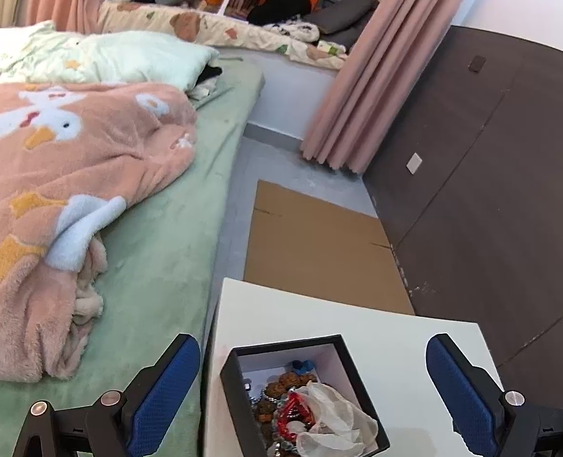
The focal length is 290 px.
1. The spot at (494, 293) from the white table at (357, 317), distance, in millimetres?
Around 668 millimetres.
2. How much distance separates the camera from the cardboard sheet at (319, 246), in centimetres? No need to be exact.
Around 117 centimetres.
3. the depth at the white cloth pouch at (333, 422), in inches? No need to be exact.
Around 7 inches.
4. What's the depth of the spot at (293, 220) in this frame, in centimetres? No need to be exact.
Around 124 centimetres.
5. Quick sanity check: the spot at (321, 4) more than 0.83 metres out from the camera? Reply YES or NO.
YES.
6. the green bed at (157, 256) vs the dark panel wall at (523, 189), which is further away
The dark panel wall.
